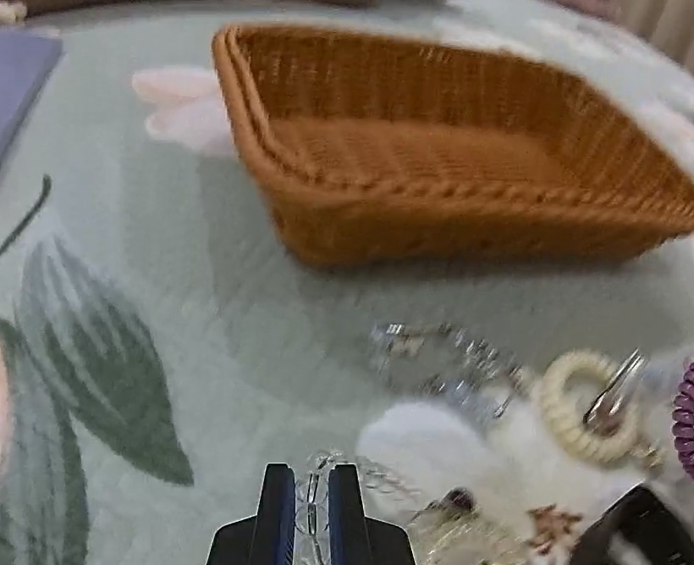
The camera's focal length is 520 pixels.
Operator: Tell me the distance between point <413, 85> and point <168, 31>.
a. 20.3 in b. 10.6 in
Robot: b.
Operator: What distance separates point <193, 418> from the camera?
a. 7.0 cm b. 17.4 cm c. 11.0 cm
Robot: b.
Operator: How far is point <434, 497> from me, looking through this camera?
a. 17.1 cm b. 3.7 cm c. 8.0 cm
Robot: a.
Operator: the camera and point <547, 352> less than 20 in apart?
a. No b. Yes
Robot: b.
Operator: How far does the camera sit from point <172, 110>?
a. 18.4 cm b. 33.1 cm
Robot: b.
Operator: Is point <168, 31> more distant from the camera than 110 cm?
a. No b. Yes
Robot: a.
